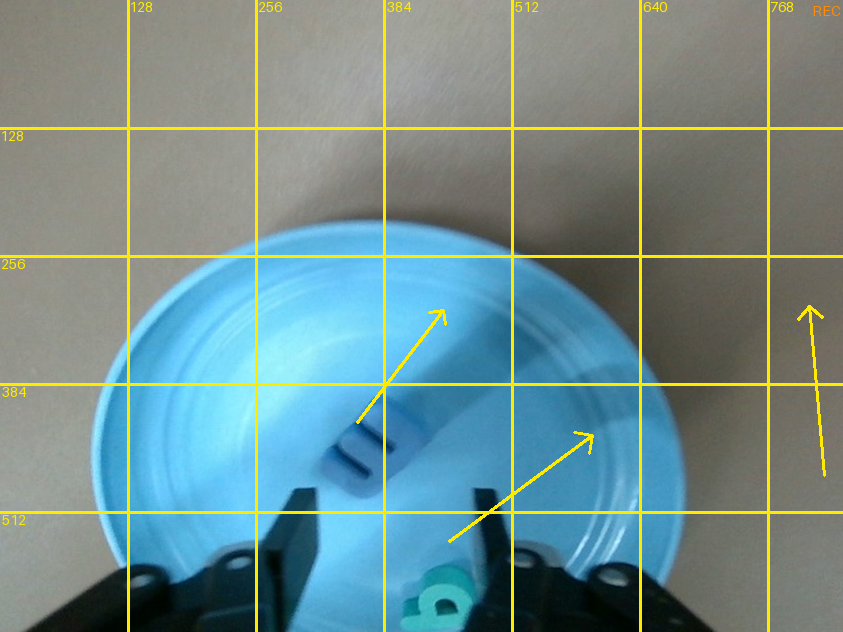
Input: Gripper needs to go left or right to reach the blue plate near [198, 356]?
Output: left
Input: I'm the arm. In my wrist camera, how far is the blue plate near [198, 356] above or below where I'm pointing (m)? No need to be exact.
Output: 0.05 meters up
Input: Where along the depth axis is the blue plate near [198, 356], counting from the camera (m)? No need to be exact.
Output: about 0.17 meters
